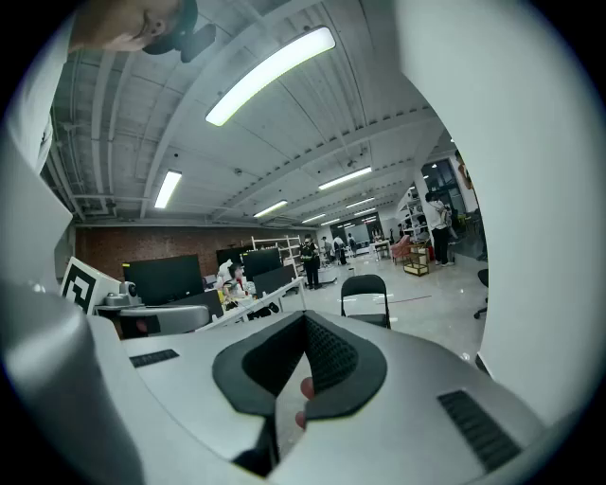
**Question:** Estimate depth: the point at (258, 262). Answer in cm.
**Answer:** 165.6

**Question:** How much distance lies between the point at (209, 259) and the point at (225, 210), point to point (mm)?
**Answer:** 1488

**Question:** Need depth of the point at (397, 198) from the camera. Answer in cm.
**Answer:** 483.2

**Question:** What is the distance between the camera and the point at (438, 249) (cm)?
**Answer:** 279.0

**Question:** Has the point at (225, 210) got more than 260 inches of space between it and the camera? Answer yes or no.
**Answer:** no

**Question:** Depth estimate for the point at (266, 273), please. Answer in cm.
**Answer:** 160.8

